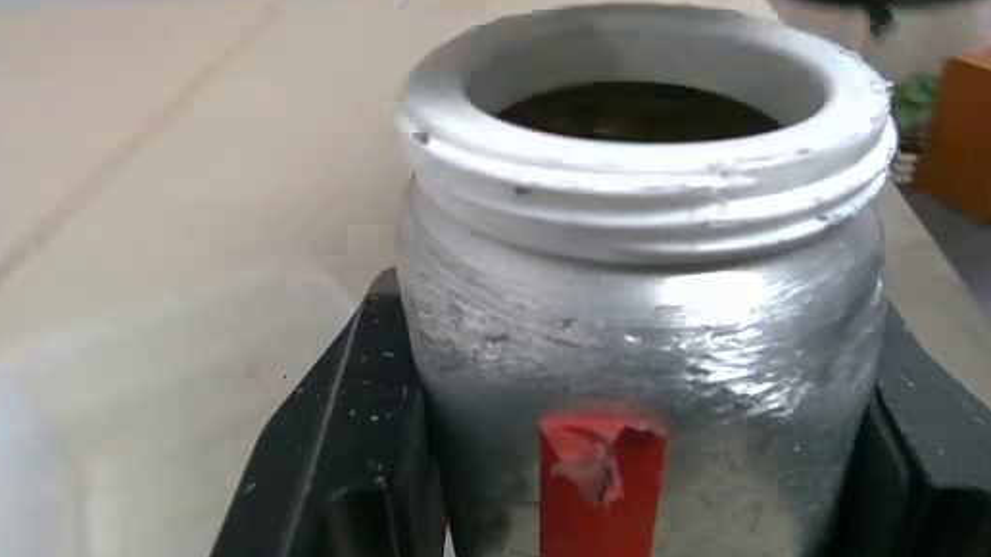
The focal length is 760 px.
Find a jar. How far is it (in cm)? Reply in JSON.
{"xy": [640, 229], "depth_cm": 5.3}
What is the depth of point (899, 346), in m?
0.07
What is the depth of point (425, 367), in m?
0.07
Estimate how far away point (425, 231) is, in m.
0.06
